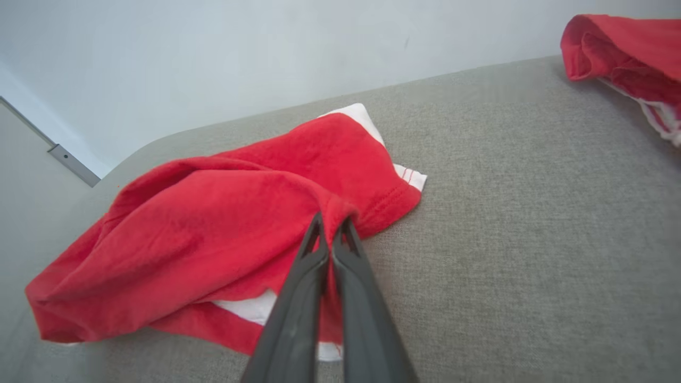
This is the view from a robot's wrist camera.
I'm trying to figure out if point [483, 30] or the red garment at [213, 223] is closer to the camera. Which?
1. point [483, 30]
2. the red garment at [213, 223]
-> 2. the red garment at [213, 223]
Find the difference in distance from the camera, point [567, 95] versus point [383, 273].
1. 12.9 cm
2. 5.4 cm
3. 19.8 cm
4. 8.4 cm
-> 2. 5.4 cm
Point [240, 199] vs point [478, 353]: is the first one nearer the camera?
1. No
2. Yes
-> 1. No
